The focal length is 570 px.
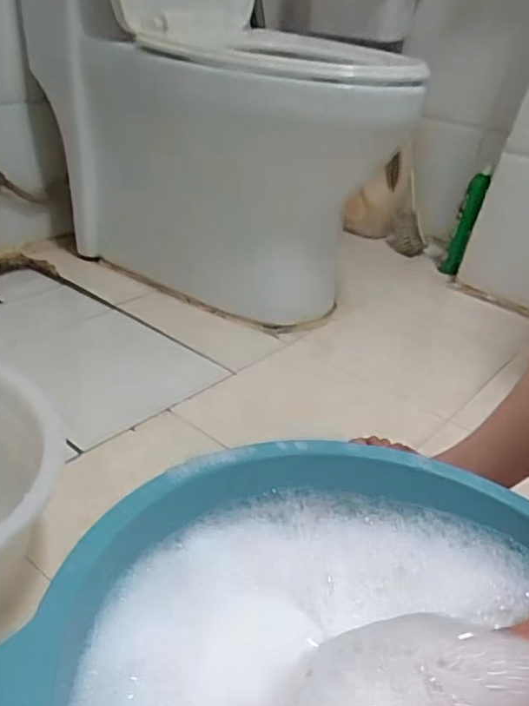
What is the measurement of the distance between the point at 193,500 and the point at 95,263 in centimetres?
82.9

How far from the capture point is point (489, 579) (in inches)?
16.34

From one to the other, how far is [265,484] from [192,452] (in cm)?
30.2

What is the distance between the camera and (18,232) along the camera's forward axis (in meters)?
1.127

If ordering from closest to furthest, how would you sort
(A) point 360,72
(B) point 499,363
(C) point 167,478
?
(C) point 167,478, (A) point 360,72, (B) point 499,363

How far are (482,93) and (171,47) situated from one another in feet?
3.057

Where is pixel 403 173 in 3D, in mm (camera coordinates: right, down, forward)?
(337, -426, 1567)

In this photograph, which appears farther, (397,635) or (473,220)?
(473,220)

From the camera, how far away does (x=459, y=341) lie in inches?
43.21

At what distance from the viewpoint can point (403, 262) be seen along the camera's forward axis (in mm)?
1401

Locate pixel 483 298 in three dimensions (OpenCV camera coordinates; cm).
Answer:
(44.5, -9.4, 126.1)

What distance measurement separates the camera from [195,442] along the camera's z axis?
0.749 metres

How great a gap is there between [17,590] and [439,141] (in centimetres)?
141.3

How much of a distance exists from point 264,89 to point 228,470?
1.938 feet

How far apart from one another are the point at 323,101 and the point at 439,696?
0.765m

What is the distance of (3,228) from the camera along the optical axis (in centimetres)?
110.6

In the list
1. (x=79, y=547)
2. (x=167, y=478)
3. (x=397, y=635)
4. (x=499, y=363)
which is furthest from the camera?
(x=499, y=363)

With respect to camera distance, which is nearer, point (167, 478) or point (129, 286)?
point (167, 478)

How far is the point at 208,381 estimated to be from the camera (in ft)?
2.889

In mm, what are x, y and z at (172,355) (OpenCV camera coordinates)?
(-155, 13, 936)

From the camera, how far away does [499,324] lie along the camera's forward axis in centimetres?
116.5

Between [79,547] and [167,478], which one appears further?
[167,478]

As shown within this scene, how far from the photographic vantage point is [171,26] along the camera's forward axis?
98.8 cm
